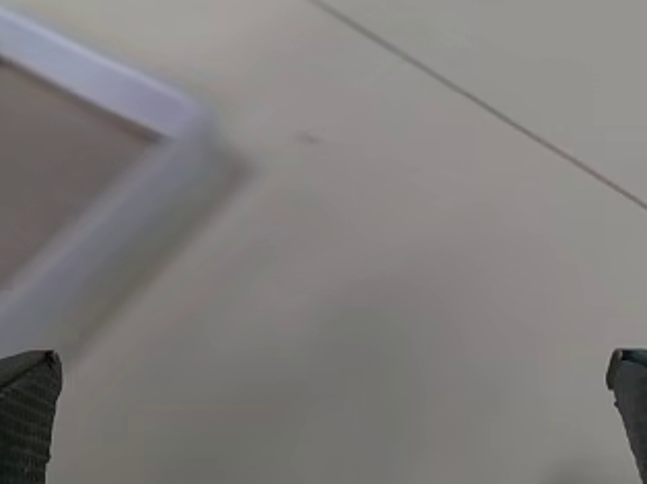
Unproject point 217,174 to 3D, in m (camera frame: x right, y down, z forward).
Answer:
(-0.030, -0.019, 0.229)

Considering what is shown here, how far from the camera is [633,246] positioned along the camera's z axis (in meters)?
0.225

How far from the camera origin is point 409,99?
0.256 m

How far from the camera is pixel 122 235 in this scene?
0.201 meters

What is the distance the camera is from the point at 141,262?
0.204 meters

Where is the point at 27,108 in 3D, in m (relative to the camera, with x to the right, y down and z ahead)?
(-0.083, -0.038, 0.228)

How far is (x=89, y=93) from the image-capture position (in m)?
0.231

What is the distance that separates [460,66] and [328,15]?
0.158 feet

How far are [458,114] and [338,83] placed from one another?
0.038 meters

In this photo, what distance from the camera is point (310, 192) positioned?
226 millimetres

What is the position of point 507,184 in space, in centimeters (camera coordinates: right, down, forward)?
(5.2, -1.6, 23.7)

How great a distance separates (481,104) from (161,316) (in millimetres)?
124

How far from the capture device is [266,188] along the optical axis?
8.90 inches

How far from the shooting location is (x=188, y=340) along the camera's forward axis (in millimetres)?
189

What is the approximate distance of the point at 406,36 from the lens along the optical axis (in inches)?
10.86
